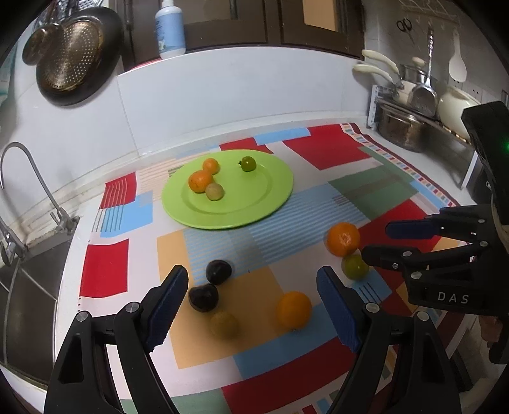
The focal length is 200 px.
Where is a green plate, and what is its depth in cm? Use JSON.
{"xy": [273, 194], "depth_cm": 28.9}
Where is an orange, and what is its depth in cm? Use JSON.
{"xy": [294, 310], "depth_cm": 15.1}
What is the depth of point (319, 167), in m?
0.36
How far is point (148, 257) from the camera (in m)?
0.23
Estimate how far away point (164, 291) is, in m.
0.09
